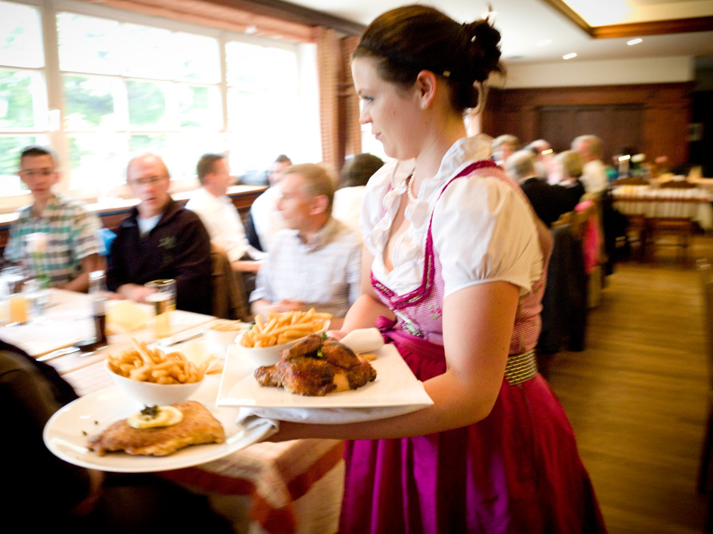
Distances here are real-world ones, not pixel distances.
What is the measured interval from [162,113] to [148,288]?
3.34m

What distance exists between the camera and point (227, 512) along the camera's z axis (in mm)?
1357

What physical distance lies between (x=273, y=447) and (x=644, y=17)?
30.6 ft

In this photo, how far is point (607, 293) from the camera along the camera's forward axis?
238 inches

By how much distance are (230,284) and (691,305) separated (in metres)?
4.28

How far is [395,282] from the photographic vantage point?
3.17 feet

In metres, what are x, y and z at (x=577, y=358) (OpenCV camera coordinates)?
(1.46, 0.61, 4.22)

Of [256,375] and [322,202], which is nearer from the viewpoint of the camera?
[256,375]

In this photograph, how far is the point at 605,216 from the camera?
21.7 feet

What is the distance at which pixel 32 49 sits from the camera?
4154 mm

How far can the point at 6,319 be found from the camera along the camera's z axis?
2165mm

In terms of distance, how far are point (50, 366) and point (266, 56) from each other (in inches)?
228

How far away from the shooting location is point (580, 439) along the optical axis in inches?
119

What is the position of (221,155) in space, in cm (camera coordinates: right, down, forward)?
(-95, -78, 432)

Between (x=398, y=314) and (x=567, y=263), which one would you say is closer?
(x=398, y=314)

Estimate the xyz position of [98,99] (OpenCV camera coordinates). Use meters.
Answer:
(-1.99, -1.29, 4.71)

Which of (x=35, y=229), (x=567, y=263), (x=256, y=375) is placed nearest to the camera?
(x=256, y=375)

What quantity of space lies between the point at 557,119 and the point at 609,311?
7.52 meters

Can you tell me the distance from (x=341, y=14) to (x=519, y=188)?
635 cm

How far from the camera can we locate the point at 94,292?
1993 millimetres

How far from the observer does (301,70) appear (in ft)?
22.8

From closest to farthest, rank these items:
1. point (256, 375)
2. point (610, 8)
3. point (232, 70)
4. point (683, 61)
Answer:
1. point (256, 375)
2. point (232, 70)
3. point (610, 8)
4. point (683, 61)

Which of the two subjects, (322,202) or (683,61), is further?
(683,61)
